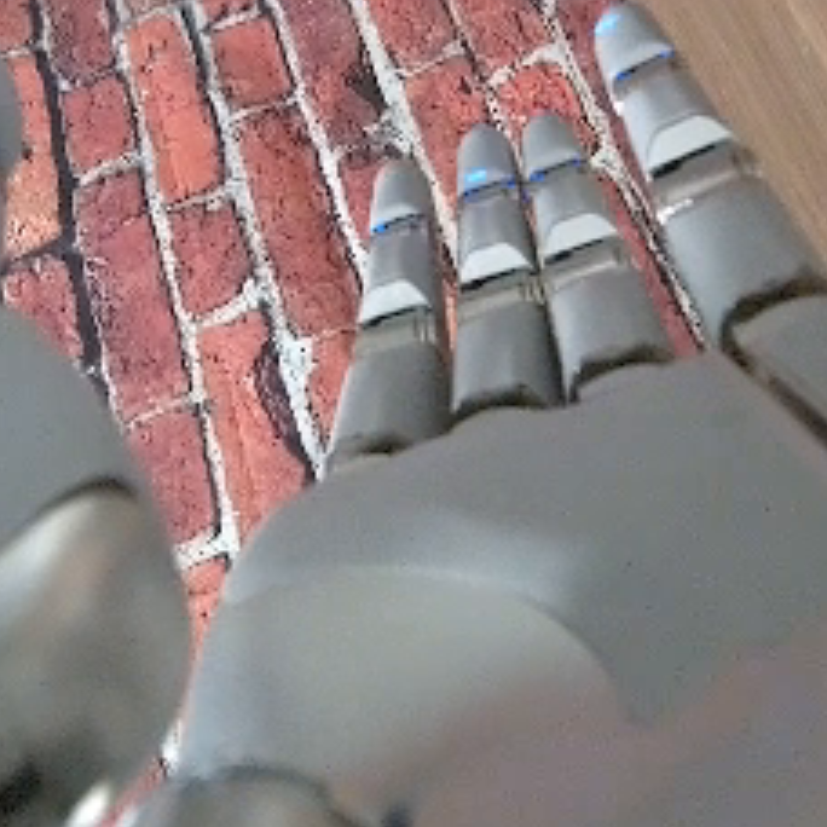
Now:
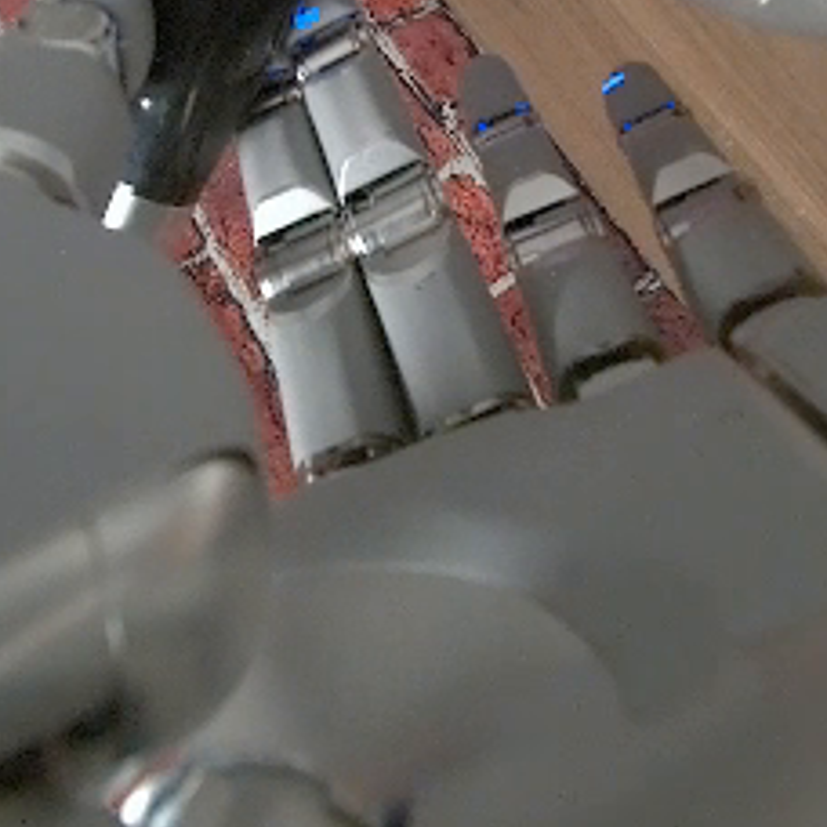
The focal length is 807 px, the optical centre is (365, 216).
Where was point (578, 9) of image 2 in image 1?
out of view
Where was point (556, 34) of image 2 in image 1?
out of view
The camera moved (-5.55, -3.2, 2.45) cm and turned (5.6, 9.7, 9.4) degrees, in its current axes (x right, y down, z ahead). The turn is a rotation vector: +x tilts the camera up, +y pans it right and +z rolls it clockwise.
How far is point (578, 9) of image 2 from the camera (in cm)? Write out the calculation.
Same point in image 1: out of view, so can't triangulate
Estimated depth ~ 51.8 cm
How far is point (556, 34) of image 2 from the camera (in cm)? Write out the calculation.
Same point in image 1: out of view, so can't triangulate
Estimated depth ~ 55.6 cm
